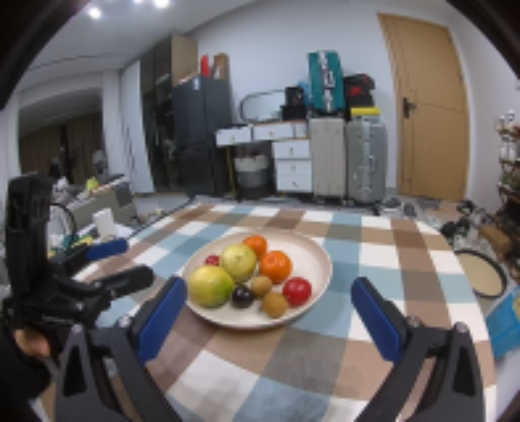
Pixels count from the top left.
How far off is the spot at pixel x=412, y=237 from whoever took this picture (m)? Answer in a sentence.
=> The range from the camera to the spot at pixel x=412, y=237 is 0.329 m.
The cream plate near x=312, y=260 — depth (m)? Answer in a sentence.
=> In camera coordinates, the cream plate near x=312, y=260 has a depth of 0.294 m.
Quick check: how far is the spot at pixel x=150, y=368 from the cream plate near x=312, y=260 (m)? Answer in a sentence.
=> The Euclidean distance from the spot at pixel x=150, y=368 to the cream plate near x=312, y=260 measures 0.266 m.
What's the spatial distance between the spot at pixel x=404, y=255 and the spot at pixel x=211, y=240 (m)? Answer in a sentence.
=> The distance from the spot at pixel x=404, y=255 to the spot at pixel x=211, y=240 is 0.378 m.
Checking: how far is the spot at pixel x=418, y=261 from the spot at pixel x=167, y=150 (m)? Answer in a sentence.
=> The distance separating the spot at pixel x=418, y=261 and the spot at pixel x=167, y=150 is roughly 3.051 m.
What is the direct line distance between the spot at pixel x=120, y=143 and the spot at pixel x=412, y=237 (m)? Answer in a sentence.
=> The distance of the spot at pixel x=120, y=143 from the spot at pixel x=412, y=237 is about 4.227 m.
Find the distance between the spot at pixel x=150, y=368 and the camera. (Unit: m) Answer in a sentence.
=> Seen from the camera, the spot at pixel x=150, y=368 lies at a depth of 0.144 m.
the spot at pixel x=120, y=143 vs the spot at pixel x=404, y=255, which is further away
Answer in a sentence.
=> Comparing how far the spot at pixel x=120, y=143 and the spot at pixel x=404, y=255 are from the camera, the farther is the spot at pixel x=120, y=143.
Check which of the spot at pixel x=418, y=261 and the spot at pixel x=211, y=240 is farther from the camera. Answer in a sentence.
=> Comparing the spot at pixel x=211, y=240 and the spot at pixel x=418, y=261, the more distant object is the spot at pixel x=211, y=240.
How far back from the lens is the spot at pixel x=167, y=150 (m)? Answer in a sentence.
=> From the look of it, the spot at pixel x=167, y=150 is 2.502 m from the camera.
